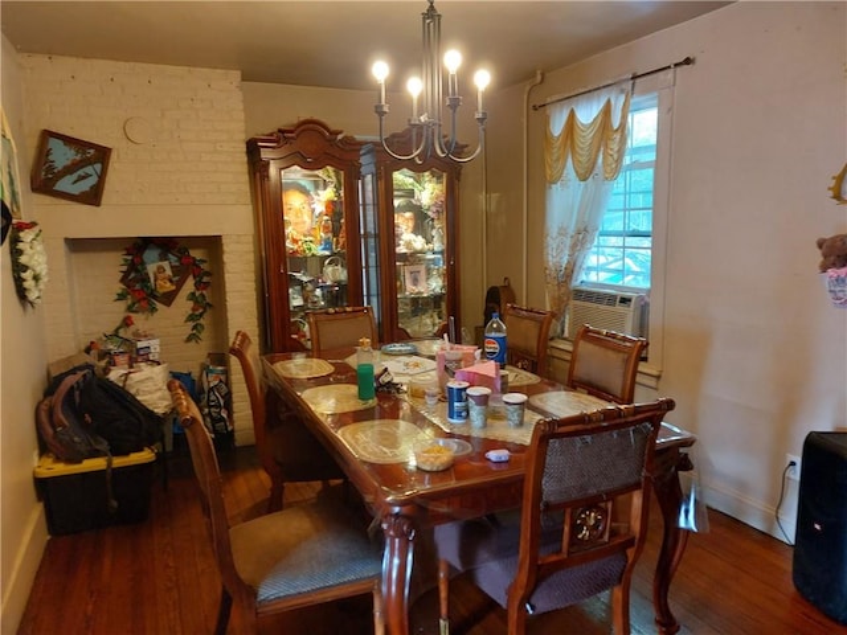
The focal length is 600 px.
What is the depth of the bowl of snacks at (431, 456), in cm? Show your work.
Endpoints: (414, 456), (454, 456)
Physical span ≈ 10.5 cm
Span in pixels = 454 - 414 = 40 px
Distance = focal length × physical span / span in pixels = 600 × 10.5 / 40 = 157.5 cm
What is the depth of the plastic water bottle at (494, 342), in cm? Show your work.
Endpoints: (495, 311), (495, 362)
Physical span ≈ 19.9 cm
Span in pixels = 362 - 311 = 51 px
Distance = focal length × physical span / span in pixels = 600 × 19.9 / 51 = 234.1 cm
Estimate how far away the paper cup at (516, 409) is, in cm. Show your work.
Endpoints: (514, 392), (514, 427)
Physical span ≈ 10.5 cm
Span in pixels = 427 - 392 = 35 px
Distance = focal length × physical span / span in pixels = 600 × 10.5 / 35 = 180.0 cm
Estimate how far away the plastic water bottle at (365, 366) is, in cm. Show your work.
Endpoints: (364, 337), (367, 402)
Physical span ≈ 23.1 cm
Span in pixels = √((367 - 364)² + (402 - 337)²) = 65 px
Distance = focal length × physical span / span in pixels = 600 × 23.1 / 65 = 213.2 cm
